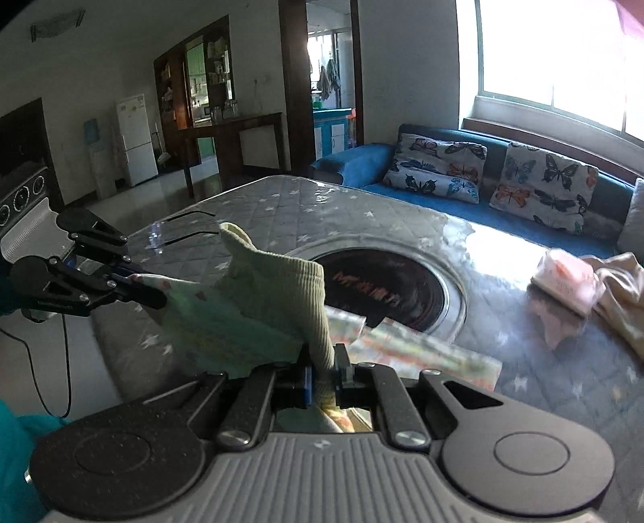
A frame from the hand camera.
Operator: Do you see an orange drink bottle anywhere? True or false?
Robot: false
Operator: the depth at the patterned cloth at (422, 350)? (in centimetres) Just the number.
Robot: 32.3
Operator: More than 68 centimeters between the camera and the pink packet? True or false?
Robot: false
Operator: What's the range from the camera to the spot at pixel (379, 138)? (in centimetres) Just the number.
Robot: 211.1
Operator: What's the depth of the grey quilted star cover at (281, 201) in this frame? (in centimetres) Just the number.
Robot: 74.0
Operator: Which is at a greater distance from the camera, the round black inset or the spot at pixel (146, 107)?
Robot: spot at pixel (146, 107)
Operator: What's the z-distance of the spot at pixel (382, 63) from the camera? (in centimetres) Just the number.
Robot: 176.3
